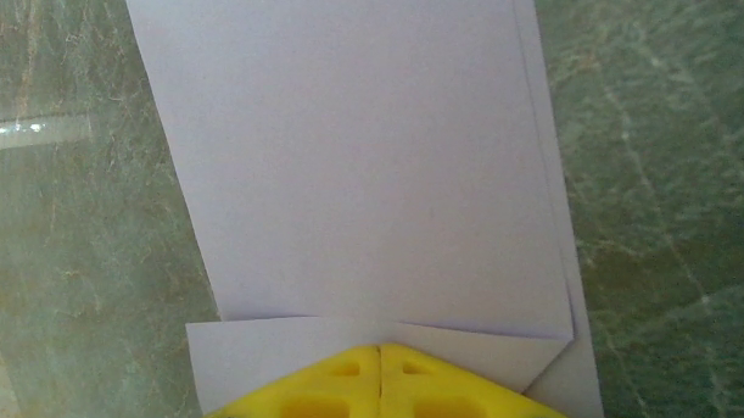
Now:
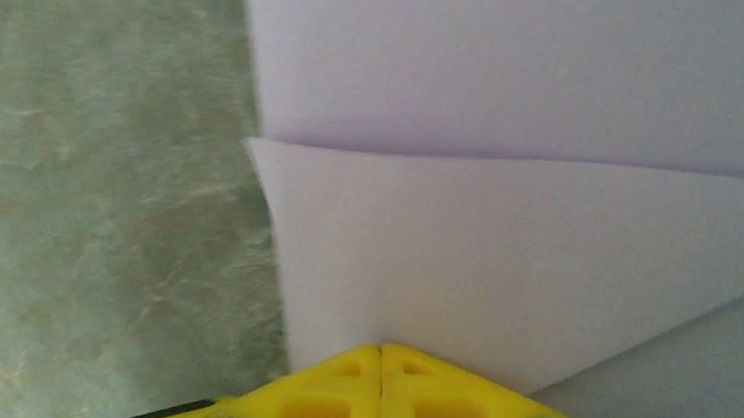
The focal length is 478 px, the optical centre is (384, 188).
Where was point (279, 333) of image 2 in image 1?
out of view
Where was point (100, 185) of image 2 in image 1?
[125, 332]
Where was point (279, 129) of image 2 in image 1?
[228, 294]
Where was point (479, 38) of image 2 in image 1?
[324, 238]
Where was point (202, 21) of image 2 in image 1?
[170, 214]
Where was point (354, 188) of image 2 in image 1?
[277, 341]
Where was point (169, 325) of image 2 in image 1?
out of view
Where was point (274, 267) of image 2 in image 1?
hidden
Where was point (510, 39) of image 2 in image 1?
[341, 240]
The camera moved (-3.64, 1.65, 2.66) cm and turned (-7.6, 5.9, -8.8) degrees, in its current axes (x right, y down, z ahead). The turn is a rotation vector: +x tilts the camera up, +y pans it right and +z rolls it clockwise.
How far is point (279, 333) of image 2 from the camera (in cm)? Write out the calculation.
Same point in image 1: out of view, so can't triangulate
Depth by eye: about 11.9 cm
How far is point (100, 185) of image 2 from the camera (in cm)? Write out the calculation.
Same point in image 1: (125, 332)
Lens distortion: small
With the camera's turn undone = (125, 332) rotated by (7.6, -5.9, 8.8) degrees = (50, 226)
Shift in x = 50 - 100 = -50 px
Pixels from centre = 50 - 384 = -334 px
Depth = (focal length * move right - pixels from centre * move ahead) / shift = (478 * (-3.64) - (-334) * 2.66) / (-50) = (-1739.92 - (-888.44)) / (-50) = -851.48 / (-50) = 17.0 cm
